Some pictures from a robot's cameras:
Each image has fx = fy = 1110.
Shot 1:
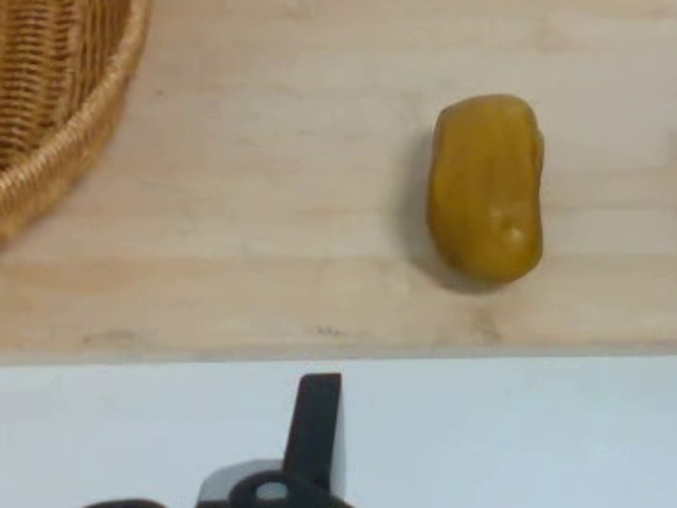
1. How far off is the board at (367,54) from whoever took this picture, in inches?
About 23.2 in.
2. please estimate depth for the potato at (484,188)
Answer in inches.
It's roughly 19.5 in from the lens.
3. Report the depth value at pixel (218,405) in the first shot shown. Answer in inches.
Estimated at 19.9 in.
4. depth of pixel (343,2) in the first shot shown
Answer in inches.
It's 23.8 in away.
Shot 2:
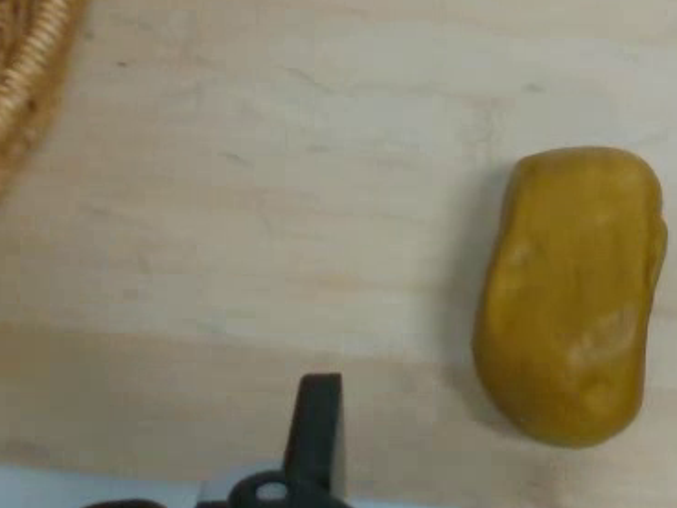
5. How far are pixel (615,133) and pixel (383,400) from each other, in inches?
Best guess: 4.9 in.
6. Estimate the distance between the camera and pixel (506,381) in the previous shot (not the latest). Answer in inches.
20.2 in from the camera.
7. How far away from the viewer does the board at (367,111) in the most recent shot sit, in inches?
Approximately 15.4 in.
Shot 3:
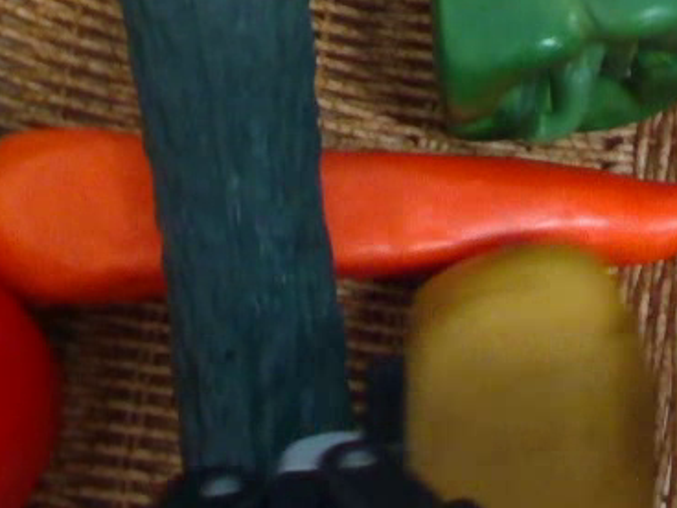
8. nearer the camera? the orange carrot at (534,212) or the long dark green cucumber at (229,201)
The long dark green cucumber, it seems.
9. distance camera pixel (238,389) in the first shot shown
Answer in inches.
That's 20.0 in.
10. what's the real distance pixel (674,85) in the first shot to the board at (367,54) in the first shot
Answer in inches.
About 6.4 in.
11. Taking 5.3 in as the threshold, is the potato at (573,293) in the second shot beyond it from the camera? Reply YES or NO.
YES
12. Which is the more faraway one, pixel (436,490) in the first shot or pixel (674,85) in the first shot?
Farther: pixel (674,85) in the first shot
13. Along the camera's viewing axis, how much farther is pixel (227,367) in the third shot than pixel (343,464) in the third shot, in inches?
Around 2.7 in, I think.
